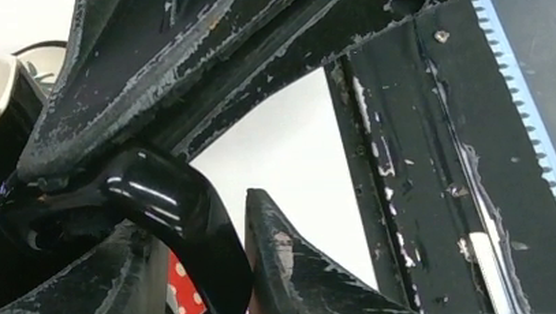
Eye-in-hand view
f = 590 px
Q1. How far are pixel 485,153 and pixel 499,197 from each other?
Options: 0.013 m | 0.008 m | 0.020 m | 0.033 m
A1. 0.033 m

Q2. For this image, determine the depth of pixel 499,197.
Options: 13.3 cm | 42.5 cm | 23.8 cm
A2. 42.5 cm

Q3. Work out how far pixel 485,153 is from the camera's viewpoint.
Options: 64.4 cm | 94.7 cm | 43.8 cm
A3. 43.8 cm

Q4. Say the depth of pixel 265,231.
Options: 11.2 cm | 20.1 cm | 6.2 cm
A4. 11.2 cm

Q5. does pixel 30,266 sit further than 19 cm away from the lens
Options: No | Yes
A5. No

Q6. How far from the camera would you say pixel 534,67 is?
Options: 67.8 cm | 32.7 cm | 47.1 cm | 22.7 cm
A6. 47.1 cm

